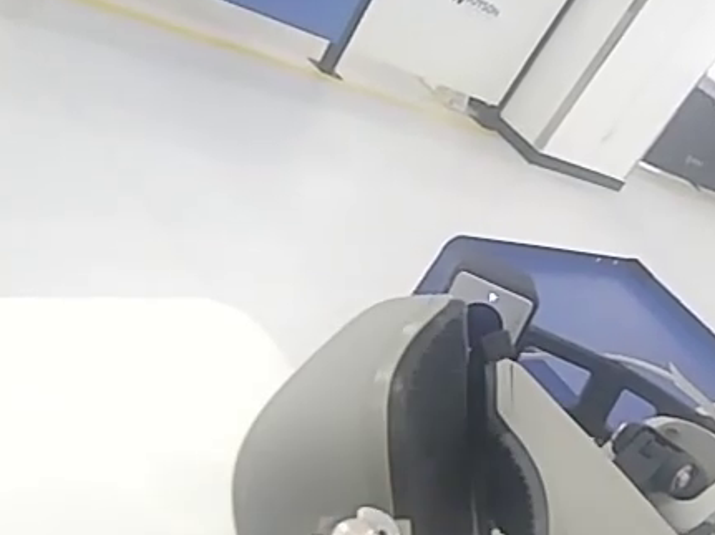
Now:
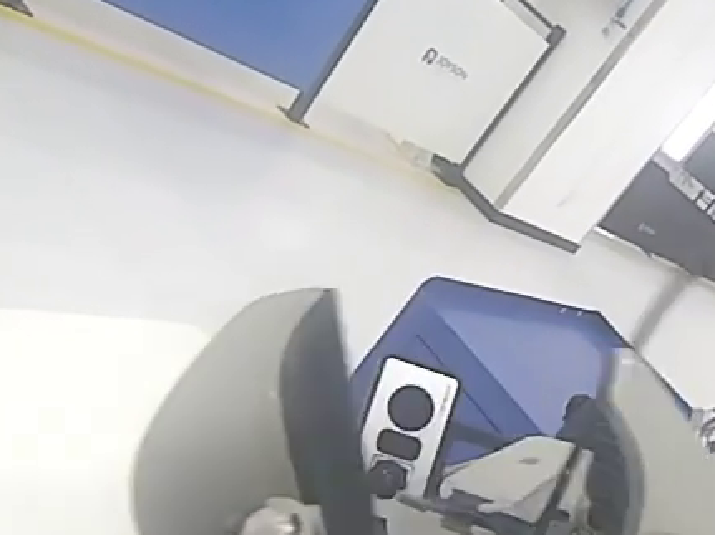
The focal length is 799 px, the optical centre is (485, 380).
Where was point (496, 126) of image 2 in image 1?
[532, 63]
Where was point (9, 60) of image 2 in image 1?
[33, 31]
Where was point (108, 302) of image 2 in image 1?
[151, 270]
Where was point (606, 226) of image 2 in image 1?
[651, 160]
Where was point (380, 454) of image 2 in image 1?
moved
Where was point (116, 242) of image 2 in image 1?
[155, 210]
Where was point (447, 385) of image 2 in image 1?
moved
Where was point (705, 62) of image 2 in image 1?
out of view
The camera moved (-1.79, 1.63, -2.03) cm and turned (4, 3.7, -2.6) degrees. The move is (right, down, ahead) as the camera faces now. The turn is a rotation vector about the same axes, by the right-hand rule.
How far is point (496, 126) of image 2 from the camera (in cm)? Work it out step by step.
In image 1: (532, 63)
Lens distortion: small
Without the rotation = (532, 63) rotated by (-4, -3.7, 2.6) degrees = (493, 128)
Shift in x = 493 - 496 = -3 px, too small to triangulate
Depth by eye ≈ 480.5 cm
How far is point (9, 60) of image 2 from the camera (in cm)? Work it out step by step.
In image 1: (33, 31)
Lens distortion: too large to triangulate
Depth by eye ≈ 248.8 cm
